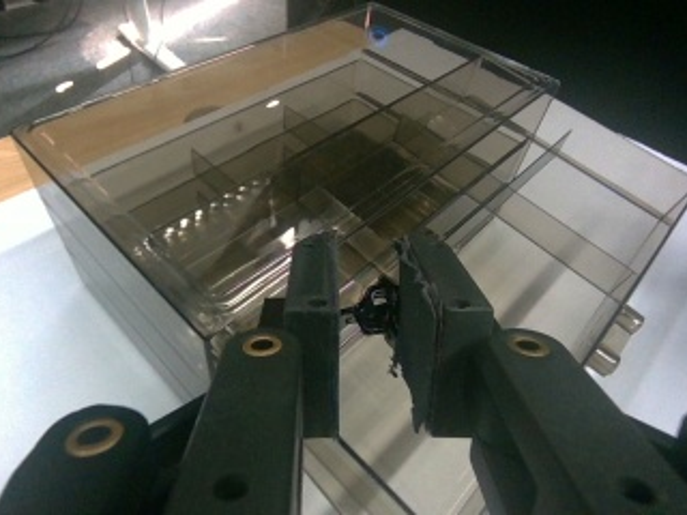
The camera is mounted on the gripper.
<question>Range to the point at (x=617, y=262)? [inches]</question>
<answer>7.9 inches.</answer>
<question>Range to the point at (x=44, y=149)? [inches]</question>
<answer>6.9 inches.</answer>
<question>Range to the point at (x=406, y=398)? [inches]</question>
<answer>9.3 inches.</answer>
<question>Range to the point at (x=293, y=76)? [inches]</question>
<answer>11.0 inches.</answer>
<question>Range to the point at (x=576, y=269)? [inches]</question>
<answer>8.5 inches.</answer>
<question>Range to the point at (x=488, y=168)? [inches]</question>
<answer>10.1 inches.</answer>
